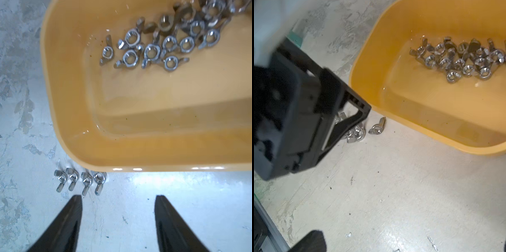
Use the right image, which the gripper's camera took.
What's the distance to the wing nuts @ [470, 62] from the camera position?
26.0 centimeters.
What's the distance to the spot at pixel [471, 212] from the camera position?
19.9 centimeters.
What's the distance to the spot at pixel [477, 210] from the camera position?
19.6 centimeters.
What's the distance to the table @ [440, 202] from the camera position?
22.3 centimeters.
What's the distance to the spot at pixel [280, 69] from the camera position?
12.4 centimeters.
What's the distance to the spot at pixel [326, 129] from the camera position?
15.2 centimeters.
